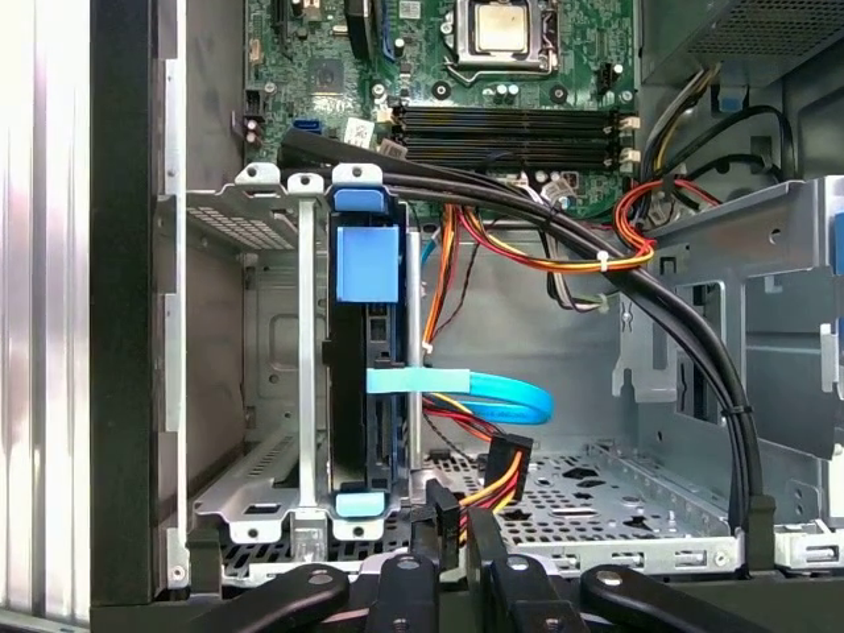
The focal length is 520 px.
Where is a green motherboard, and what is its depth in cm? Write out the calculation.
Pixel: (306, 73)
Endpoints: (247, 80), (633, 80)
Span in the image = 633 - 247 = 386 px
Physical span ≈ 24.5 cm
Distance = focal length × physical span / span in the image = 520 × 24.5 / 386 = 33.0 cm
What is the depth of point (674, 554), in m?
0.175
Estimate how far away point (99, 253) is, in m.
0.159
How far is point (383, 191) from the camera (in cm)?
18.3
